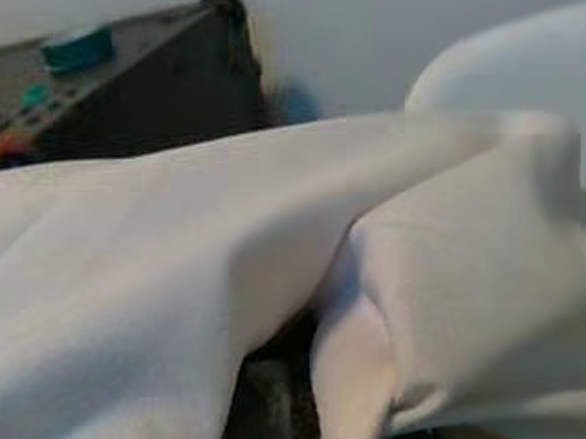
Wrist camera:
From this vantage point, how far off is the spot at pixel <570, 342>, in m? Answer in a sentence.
The depth of the spot at pixel <570, 342> is 0.088 meters.
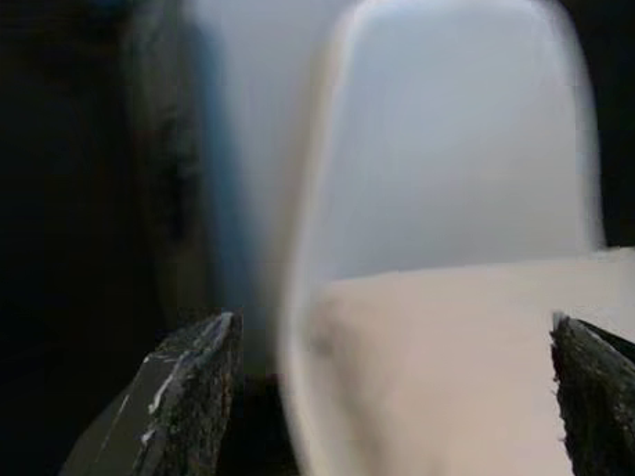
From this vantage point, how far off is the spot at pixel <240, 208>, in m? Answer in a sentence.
The depth of the spot at pixel <240, 208> is 0.856 meters.
